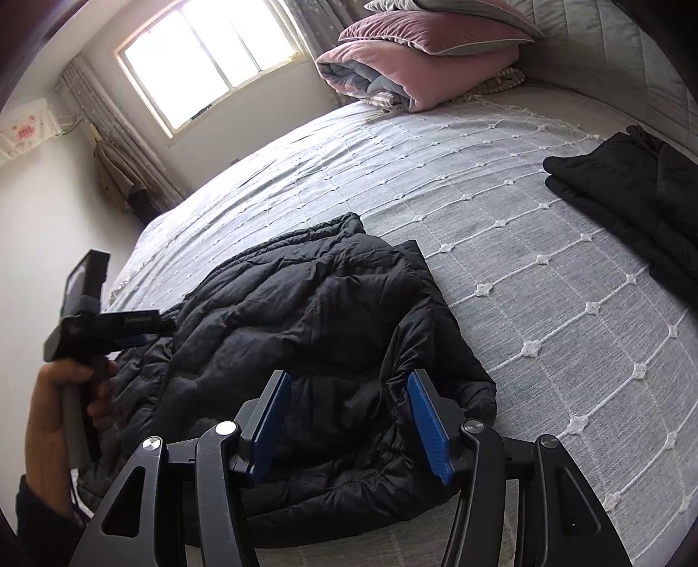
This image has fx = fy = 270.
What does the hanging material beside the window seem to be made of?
It seems to be made of fabric.

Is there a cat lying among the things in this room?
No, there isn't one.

Please determine how far apart the bed @ (501,183) and the point at (484,349) are. I need it in centimeters.
25.9

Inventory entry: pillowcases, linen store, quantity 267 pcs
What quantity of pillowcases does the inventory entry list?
The entry lists 267 pcs.

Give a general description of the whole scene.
A bedroom is seen from a tilted viewpoint, with dark quilted clothing laid on a bed that has a pale grey patterned cover. Pink and grey bedding is piled near the headboard, and a bright window with curtains is in the background. A hand holds a black device on the left, and dark gripper jaws with blue pads reach in from the bottom.

Range to the point at (357,192) (centimeters)?
44.3

